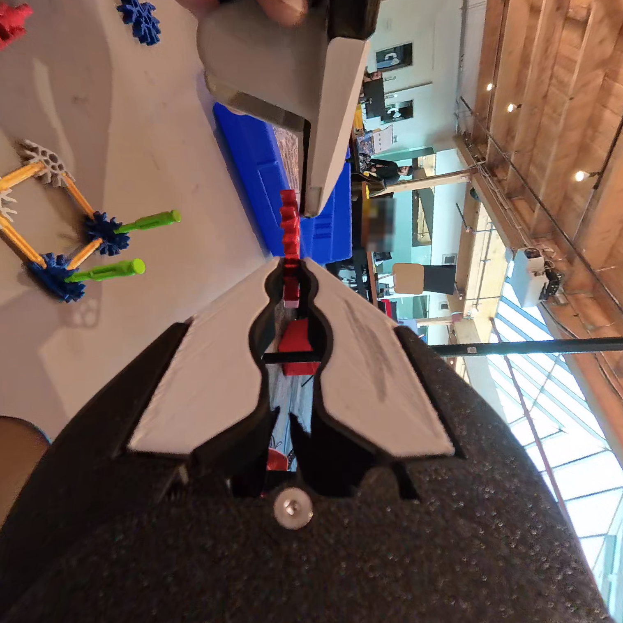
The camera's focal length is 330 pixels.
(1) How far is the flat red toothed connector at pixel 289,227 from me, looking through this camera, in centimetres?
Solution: Depth: 13.9 centimetres.
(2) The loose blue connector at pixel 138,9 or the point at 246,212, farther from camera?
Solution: That's the point at 246,212.
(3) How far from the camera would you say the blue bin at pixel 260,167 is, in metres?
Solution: Estimated at 0.314 metres.
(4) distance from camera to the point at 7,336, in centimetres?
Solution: I'd estimate 11.9 centimetres.
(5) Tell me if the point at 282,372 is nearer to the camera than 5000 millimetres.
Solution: yes
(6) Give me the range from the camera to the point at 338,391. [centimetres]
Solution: 7.7 centimetres or so.
